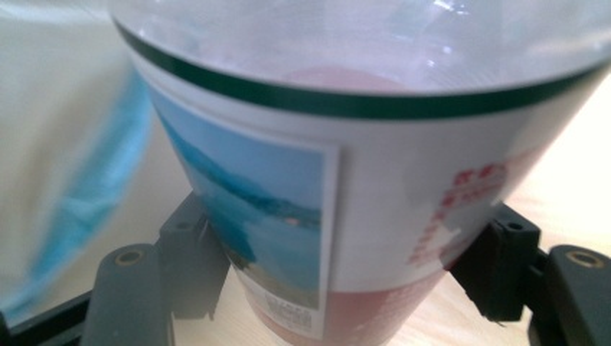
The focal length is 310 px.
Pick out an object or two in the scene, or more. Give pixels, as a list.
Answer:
- bottle [375, 189]

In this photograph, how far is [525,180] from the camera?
0.924 ft

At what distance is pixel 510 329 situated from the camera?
0.659 feet

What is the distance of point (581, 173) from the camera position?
27.5 centimetres

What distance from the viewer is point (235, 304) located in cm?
24.4

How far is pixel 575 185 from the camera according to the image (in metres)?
0.27

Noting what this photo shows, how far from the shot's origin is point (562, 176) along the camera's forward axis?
0.28 meters

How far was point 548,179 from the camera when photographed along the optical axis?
27.8 centimetres

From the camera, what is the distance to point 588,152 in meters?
0.29
